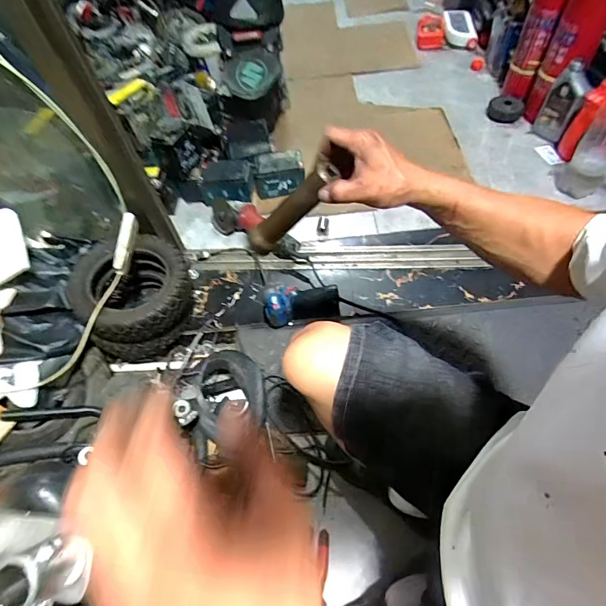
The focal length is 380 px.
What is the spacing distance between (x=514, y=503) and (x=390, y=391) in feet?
0.582

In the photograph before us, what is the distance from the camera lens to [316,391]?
49.6 cm

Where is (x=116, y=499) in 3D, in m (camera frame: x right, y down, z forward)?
(-0.081, 0.086, 0.167)

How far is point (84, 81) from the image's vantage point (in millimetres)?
705

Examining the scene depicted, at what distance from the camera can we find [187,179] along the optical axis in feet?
3.842

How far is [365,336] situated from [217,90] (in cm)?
151.7

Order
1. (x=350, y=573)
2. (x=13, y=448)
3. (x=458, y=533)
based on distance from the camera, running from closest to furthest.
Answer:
1. (x=458, y=533)
2. (x=350, y=573)
3. (x=13, y=448)

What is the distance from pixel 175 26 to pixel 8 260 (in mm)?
1411

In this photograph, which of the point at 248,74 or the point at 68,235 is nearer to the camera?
the point at 68,235

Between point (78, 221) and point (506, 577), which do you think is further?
point (78, 221)

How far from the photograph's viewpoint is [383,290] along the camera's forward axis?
98.8 centimetres

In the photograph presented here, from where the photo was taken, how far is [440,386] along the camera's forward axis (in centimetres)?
49.9

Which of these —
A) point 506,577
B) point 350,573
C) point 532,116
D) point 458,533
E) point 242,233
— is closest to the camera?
point 506,577

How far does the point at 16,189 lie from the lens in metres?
0.905

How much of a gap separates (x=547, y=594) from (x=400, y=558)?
0.537 m

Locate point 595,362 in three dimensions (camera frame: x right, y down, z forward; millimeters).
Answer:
(227, 46, 296)

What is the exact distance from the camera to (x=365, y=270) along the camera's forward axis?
3.376 ft

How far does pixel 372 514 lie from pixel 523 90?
1.470 meters

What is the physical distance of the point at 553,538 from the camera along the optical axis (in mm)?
294

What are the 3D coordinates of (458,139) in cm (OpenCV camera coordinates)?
(52.5, -55.1, 128.5)

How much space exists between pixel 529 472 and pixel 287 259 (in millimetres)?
814

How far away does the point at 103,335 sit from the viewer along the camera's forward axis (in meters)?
0.843

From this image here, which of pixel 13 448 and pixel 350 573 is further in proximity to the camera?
pixel 13 448
